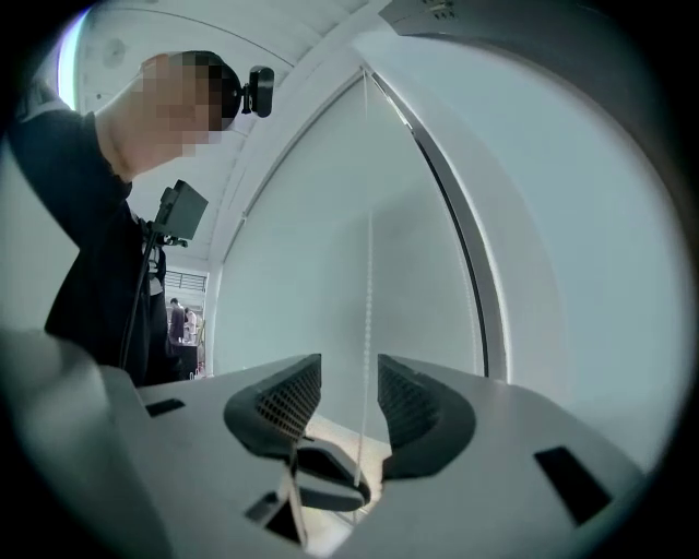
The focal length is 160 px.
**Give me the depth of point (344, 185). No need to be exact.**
about 53 centimeters

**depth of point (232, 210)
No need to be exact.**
about 163 centimeters

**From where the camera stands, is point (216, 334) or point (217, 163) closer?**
point (217, 163)

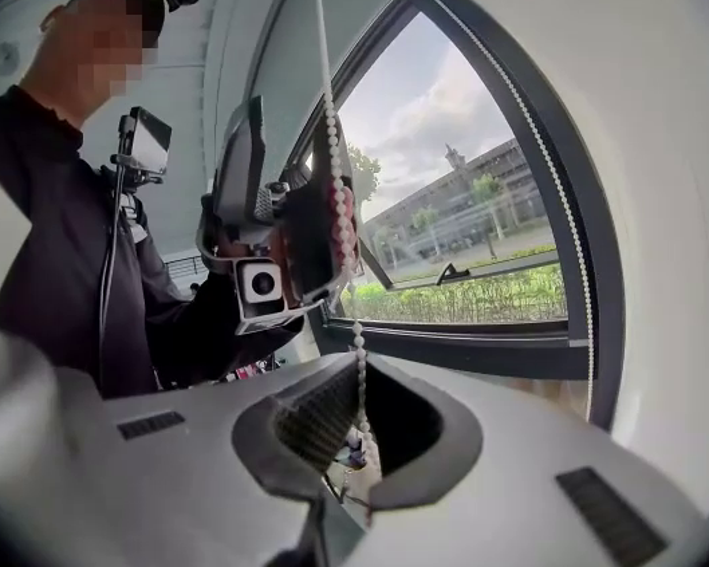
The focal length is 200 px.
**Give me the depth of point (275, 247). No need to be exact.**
about 16 centimeters

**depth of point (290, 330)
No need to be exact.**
about 22 centimeters

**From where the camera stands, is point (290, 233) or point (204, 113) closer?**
point (290, 233)

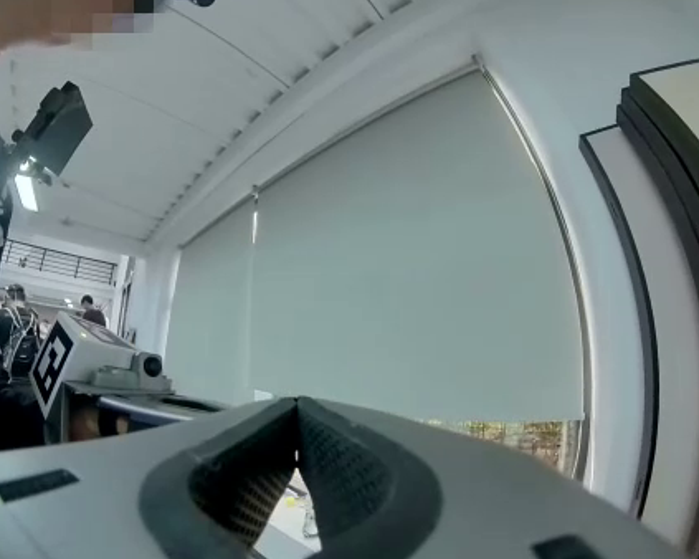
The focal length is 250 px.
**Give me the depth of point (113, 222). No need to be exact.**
about 237 centimeters

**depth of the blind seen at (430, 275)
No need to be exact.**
about 108 centimeters

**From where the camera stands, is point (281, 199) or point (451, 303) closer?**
point (451, 303)

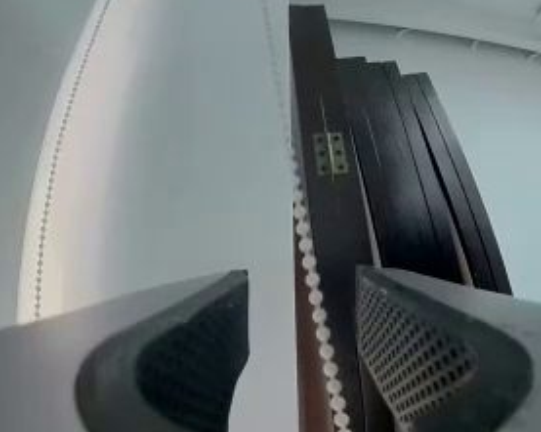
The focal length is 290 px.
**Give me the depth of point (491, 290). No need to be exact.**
about 42 centimeters

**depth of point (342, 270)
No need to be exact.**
about 31 centimeters

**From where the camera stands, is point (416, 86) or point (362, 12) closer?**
point (416, 86)

